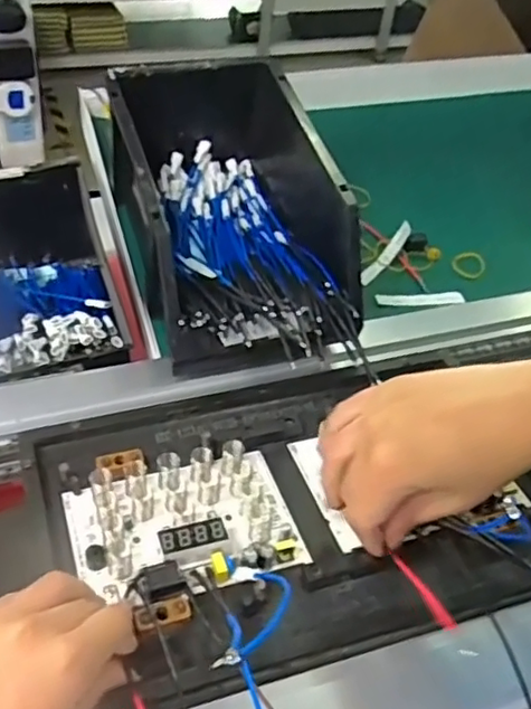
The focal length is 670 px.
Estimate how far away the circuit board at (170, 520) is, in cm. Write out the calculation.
Opposite edges: (69, 539), (283, 498)
True size ≈ 13.5 cm
Size in pixels = √((283 − 69)² + (539 − 498)²) = 218 px
Depth = focal length × true size / size in pixels = 670 × 13.5 / 218 = 41.5 cm
